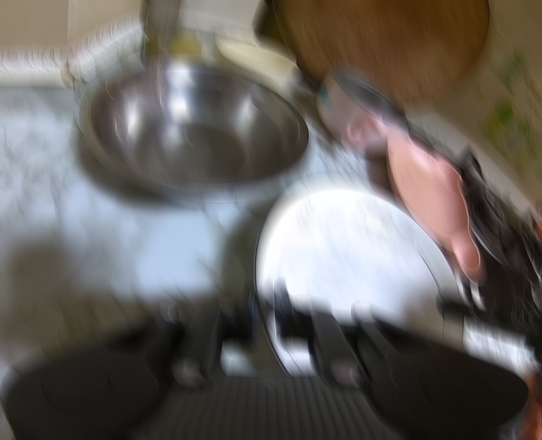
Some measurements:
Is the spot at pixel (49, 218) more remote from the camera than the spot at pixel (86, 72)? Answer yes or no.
No.
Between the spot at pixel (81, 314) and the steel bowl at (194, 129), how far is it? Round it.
8 inches.
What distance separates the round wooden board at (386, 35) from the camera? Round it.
13 inches.
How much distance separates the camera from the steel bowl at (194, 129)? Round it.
10 inches.
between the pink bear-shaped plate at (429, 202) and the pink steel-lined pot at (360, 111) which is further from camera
The pink bear-shaped plate.
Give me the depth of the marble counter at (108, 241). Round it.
7 inches.
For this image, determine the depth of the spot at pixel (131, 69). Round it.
8 inches.
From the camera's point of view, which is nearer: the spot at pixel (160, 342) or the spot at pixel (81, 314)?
The spot at pixel (160, 342).
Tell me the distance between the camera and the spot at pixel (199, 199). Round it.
7 inches.
